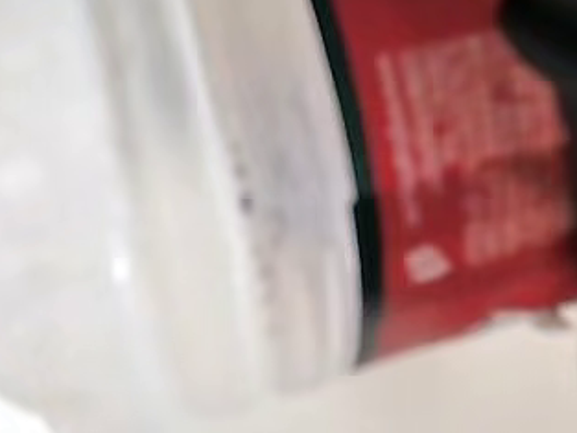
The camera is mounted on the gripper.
Query: Can you estimate how far point [467, 32] is from point [367, 249] (inches)?
Result: 1.1
Query: Distance from camera to point [518, 303]: does it exceed 7 inches? Reply YES or NO.
Result: NO.
Query: How far away from the viewer does point [316, 371] sit (inches)?
Result: 3.1
Query: For the log: distance between point [445, 139] and point [362, 122] (inches)?
Result: 0.4
Query: Compute the depth of point [445, 139] in camera coordinates. (in inches)
Result: 2.7
